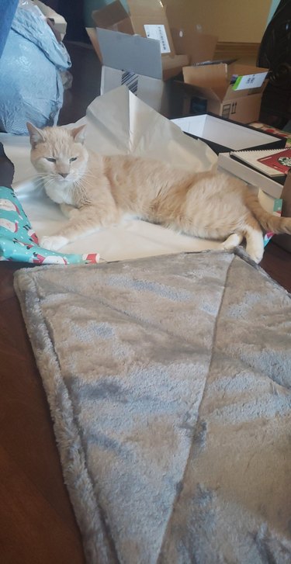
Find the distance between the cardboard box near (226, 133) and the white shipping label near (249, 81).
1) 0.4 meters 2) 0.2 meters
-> 2
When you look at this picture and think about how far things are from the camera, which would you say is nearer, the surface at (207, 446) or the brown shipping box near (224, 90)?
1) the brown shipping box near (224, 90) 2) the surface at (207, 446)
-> 2
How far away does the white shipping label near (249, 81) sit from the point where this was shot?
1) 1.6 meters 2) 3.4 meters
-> 1
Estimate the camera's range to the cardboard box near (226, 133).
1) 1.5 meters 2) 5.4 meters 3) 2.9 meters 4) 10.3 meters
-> 1
